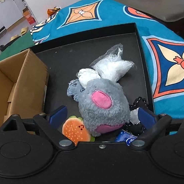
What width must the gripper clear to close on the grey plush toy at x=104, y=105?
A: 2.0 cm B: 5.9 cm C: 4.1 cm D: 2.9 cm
B: 5.9 cm
